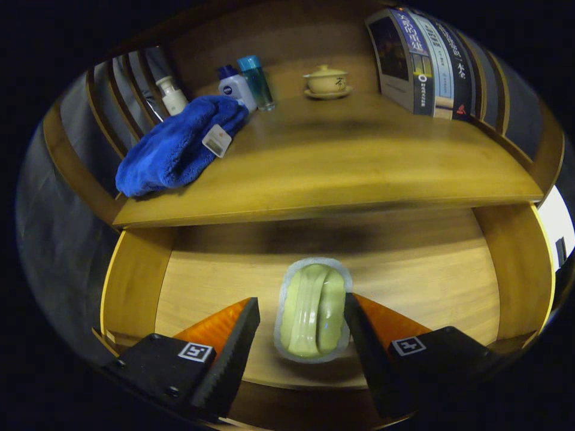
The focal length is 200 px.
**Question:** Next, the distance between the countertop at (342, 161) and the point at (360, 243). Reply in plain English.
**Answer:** 128 mm

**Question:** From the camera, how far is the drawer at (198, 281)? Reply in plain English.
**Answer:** Roughly 259 mm.

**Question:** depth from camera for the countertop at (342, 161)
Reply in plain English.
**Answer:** 157 mm, roughly.

